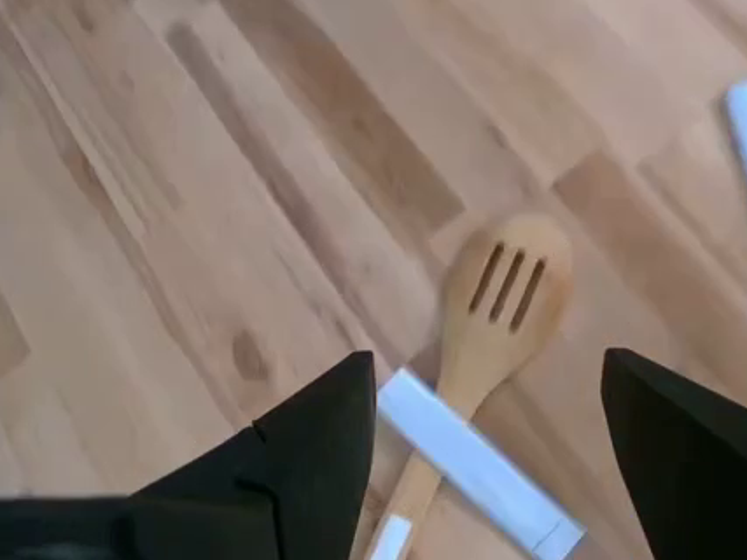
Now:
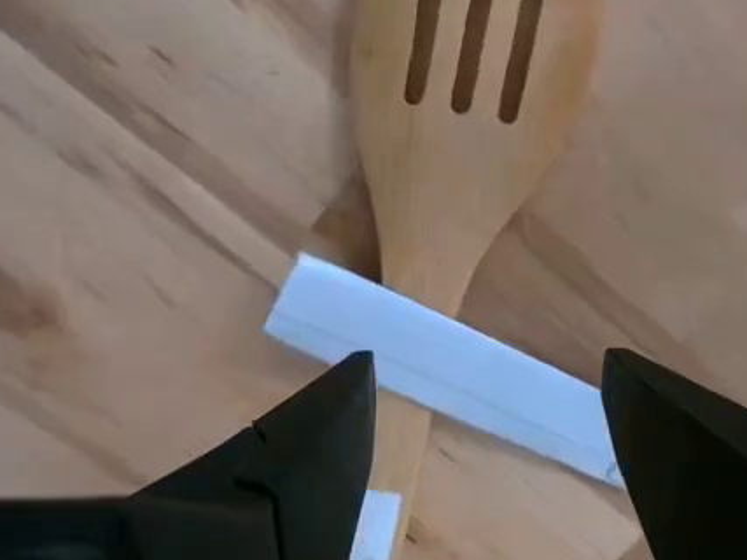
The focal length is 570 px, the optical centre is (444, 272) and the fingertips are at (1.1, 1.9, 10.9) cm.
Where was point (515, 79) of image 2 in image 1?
[520, 313]
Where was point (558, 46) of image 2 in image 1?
[543, 301]
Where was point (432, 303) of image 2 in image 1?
[458, 411]
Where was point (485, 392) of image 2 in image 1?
[473, 470]
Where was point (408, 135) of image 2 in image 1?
[465, 326]
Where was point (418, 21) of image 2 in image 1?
[482, 278]
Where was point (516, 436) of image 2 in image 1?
[487, 504]
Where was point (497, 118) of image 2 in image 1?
[508, 329]
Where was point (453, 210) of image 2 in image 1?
[478, 366]
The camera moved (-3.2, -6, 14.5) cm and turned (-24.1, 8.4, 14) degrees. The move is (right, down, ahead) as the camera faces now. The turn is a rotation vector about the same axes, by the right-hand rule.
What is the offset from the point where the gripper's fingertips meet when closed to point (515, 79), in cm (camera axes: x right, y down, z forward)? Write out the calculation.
Match in image 1: (520, 313)
Lens distortion: small
With the camera's turn undone = (520, 313) rotated by (24.1, -8.4, -14) degrees = (415, 57)
Parallax in x = 415 - 515 = -100 px
Pixels from centre = 415 - 444 = -29 px
Depth = (focal length * move right - pixels from centre * move ahead) / parallax = (570 * (-3.2) - (-29) * 14.5) / (-100) = (-1824 - (-420.5)) / (-100) = -1403.5 / (-100) = 14.0 cm
Right of the camera = (x - centre x) * depth / focal length = (515 - 444) * 14.0 / 570 = 1.7 cm
Down from the camera = (y - centre y) * depth / focal length = (79 - 272) * 14.0 / 570 = -4.7 cm
From the fingertips = (right, down, depth) - fingertips = (1.7, -4.7, 14.0) - (1.1, 1.9, 10.9) = (0.6, -6.6, 3.1) cm
Would closing now pinch that exact spot? no
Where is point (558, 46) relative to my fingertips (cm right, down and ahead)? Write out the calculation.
Match in image 1: (543, 301)
Lens distortion: small
With the camera's turn undone = (543, 301) rotated by (24.1, -8.4, -14) degrees = (436, 38)
Parallax in x = 436 - 558 = -122 px
Pixels from centre = 436 - 444 = -8 px
Depth = (focal length * move right - pixels from centre * move ahead) / parallax = (570 * (-3.2) - (-8) * 14.5) / (-122) = (-1824 - (-116)) / (-122) = -1708 / (-122) = 14.0 cm
Right of the camera = (x - centre x) * depth / focal length = (558 - 444) * 14.0 / 570 = 2.8 cm
Down from the camera = (y - centre y) * depth / focal length = (46 - 272) * 14.0 / 570 = -5.6 cm
From the fingertips = (right, down, depth) - fingertips = (2.8, -5.6, 14.0) - (1.1, 1.9, 10.9) = (1.7, -7.5, 3.1) cm
Would closing now pinch that exact spot? no
